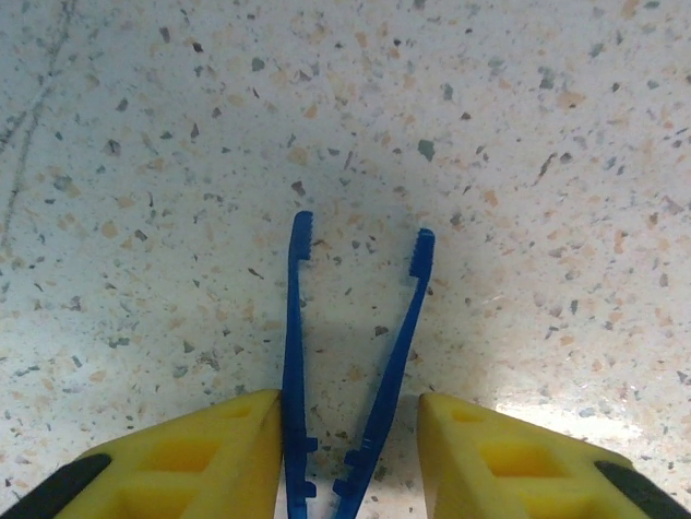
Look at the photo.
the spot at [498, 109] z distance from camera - 3.4 inches
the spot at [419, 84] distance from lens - 3.4 inches
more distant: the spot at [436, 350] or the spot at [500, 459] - the spot at [436, 350]
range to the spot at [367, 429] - 3.8 inches
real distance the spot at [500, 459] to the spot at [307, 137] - 2.8 inches
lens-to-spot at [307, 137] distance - 3.5 inches
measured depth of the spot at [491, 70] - 3.3 inches
